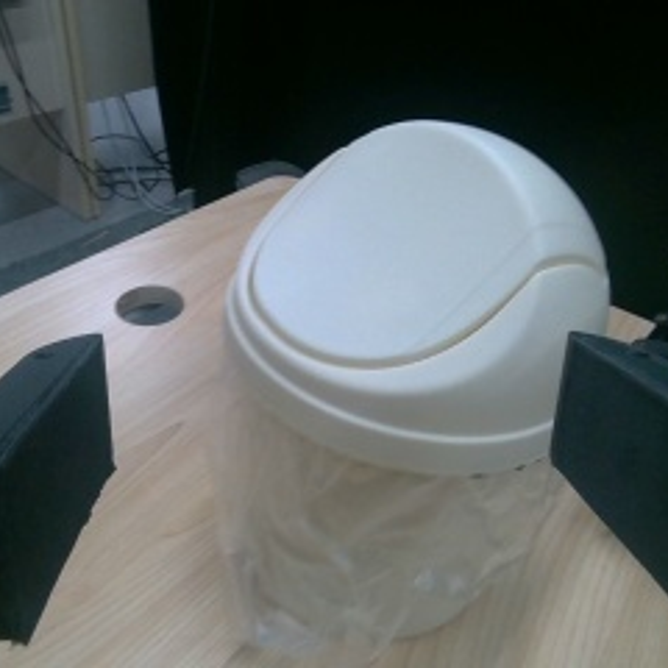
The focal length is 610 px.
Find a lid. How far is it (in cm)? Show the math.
Pixel: (424, 246)
Opposite edges: (349, 452), (493, 135)
Size in the image = √((493 - 349)² + (452 - 135)²) = 348 px
Physical size ≈ 10.6 cm
Distance from the camera = focal length · physical size / size in the image = 610 · 10.6 / 348 = 18.6 cm
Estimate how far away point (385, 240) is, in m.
0.193
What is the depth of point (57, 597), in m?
0.271
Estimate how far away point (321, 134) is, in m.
1.363
